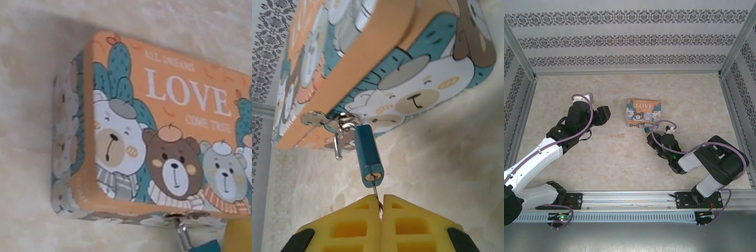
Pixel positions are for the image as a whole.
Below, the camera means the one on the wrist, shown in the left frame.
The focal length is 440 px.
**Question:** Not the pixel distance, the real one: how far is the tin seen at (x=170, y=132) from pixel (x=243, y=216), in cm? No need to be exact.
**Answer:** 8 centimetres

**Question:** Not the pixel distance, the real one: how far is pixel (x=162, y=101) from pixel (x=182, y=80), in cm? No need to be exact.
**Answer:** 3 centimetres

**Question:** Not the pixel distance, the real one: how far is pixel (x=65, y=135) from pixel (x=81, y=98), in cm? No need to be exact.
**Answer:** 3 centimetres

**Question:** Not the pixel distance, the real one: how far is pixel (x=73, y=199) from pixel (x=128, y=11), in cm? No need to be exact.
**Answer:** 23 centimetres

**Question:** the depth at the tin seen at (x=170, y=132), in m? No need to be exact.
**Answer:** 0.33 metres

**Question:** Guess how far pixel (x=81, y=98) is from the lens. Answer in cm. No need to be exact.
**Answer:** 32 centimetres

